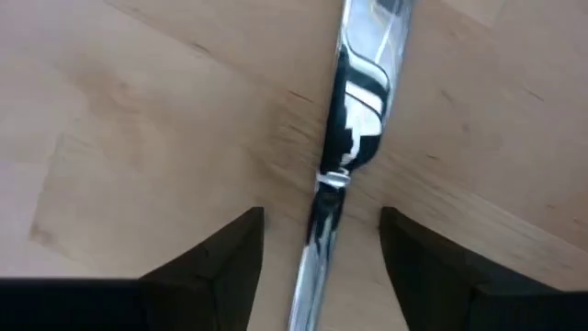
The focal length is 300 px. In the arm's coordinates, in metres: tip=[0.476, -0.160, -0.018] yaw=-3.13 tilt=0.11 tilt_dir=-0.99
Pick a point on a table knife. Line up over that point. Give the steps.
Table knife: at (344, 184)
Spot straight below the gripper: (323, 217)
Offset right in the picture ≈ 0.005 m
Offset up in the picture ≈ 0.019 m
Picture right, in the arm's axes = (cos(yaw), sin(yaw)) = (cos(-3.13), sin(-3.13)) = (-1.000, -0.012)
Picture up, in the arm's axes = (-sin(yaw), cos(yaw)) = (0.012, -1.000)
Move = offset right · picture right + offset up · picture up = 0.005 · (-1.000, -0.012) + 0.019 · (0.012, -1.000) = (-0.005, -0.019) m
New position = tip + move = (0.476, -0.160) + (-0.005, -0.019) = (0.471, -0.179) m
Distance to move = √((-0.005)² + (-0.019)²) = 0.01965 m
Lined up before the move (within 0.02 m)? 0.01965 < 0.02, so yes
